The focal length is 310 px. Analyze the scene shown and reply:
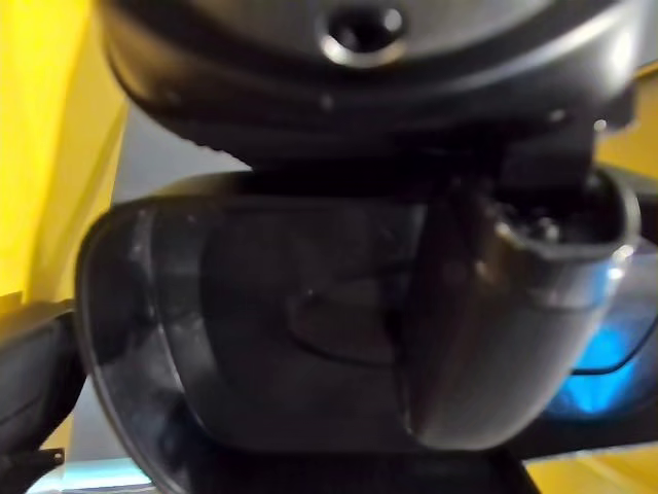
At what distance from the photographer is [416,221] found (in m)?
0.079

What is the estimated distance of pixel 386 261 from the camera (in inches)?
3.11

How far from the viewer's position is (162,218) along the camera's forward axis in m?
0.090

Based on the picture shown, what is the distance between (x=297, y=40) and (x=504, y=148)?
3.5 centimetres

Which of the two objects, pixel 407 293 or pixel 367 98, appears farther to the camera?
pixel 407 293

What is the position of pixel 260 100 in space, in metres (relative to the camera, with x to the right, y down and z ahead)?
(-0.012, -0.024, 0.046)

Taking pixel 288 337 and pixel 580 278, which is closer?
pixel 580 278

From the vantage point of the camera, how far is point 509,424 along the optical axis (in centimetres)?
6.6

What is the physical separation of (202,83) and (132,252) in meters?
0.076

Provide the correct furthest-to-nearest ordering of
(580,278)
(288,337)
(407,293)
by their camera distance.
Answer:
(288,337), (407,293), (580,278)

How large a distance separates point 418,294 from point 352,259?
2.2 centimetres

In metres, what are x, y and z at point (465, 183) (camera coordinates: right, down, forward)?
(0.020, -0.013, 0.052)

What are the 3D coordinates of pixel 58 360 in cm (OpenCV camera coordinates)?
(-12.7, 4.3, 13.8)

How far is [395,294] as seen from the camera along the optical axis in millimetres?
89

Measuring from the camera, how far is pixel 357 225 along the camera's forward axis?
7.6cm

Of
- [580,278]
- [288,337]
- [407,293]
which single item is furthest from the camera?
[288,337]

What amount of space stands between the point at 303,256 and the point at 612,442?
0.560ft

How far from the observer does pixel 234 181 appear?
73 mm

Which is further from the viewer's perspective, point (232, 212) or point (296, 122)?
point (232, 212)

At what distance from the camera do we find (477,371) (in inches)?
2.29

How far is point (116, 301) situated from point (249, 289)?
0.044m

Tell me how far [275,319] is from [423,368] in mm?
52

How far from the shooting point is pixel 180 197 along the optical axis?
72mm
